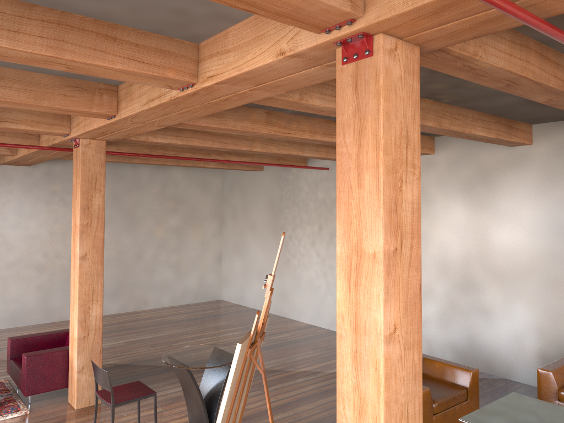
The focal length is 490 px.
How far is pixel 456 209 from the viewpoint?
23.7 ft

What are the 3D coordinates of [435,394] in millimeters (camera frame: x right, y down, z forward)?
(1549, 2072, 4928)

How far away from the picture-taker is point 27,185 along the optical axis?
9.49 metres

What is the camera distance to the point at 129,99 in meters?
4.21

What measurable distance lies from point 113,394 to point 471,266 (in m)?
5.15

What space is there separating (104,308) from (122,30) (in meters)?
8.66

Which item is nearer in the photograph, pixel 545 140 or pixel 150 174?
pixel 545 140

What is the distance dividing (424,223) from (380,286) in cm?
576

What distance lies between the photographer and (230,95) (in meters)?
3.46

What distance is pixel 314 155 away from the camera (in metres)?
7.93

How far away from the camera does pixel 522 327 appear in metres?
6.42

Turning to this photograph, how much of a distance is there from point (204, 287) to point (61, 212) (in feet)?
12.4

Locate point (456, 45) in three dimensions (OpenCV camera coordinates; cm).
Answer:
(93, -76, 260)

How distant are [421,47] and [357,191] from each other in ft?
2.61

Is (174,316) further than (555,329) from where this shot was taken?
Yes

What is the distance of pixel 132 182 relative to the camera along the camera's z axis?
1082 centimetres

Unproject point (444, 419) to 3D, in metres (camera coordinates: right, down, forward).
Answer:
(1.60, 2.28, 4.82)

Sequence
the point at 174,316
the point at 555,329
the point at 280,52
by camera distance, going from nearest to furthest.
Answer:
the point at 280,52, the point at 555,329, the point at 174,316

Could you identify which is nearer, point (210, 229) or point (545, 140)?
point (545, 140)

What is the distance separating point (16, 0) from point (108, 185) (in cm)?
828

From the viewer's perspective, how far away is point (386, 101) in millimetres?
2212

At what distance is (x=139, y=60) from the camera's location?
3016 mm

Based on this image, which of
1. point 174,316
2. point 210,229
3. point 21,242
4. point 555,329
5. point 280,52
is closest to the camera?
point 280,52
